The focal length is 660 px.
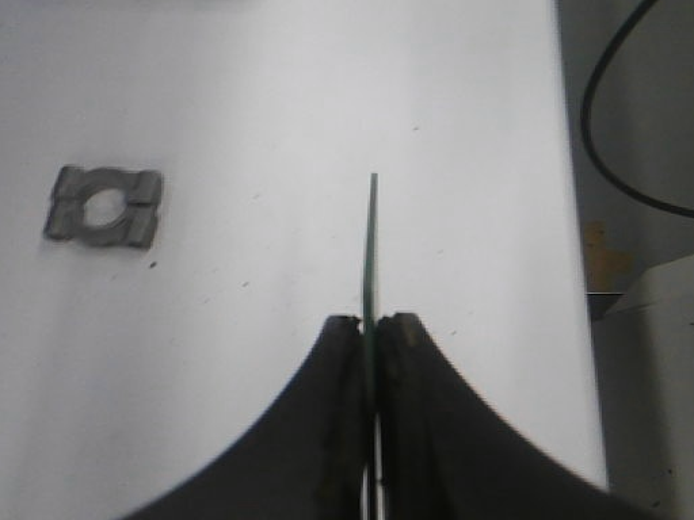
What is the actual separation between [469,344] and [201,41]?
0.235 meters

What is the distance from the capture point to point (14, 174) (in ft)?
1.186

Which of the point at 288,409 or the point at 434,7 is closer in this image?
the point at 288,409

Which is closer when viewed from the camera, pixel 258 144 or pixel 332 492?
pixel 332 492

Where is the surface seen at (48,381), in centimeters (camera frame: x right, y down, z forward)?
(-13.8, 5.5, 32.0)

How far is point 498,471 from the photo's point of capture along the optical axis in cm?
7.1

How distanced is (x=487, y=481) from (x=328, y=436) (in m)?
0.020

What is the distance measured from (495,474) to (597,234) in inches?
46.06

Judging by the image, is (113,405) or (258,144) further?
(258,144)

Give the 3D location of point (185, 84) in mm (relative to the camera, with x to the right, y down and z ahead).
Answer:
(-93, -101, 379)

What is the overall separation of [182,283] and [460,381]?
0.257 m

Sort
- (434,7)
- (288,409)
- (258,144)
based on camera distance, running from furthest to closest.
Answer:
(434,7) → (258,144) → (288,409)

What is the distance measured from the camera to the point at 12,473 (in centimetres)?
30.6

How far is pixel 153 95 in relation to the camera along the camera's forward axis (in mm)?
377

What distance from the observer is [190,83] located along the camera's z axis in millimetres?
380

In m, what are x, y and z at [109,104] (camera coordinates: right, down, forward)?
(-0.134, -0.088, 0.376)

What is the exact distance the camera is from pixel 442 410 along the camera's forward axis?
0.087 meters

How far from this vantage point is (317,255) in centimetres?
33.7

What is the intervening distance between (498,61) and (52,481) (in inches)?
12.18

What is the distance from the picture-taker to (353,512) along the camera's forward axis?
79 mm

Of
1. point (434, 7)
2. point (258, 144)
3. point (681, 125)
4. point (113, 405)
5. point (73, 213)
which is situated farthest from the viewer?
point (681, 125)

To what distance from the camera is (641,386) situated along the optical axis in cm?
73.8

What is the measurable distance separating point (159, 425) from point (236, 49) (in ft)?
0.701
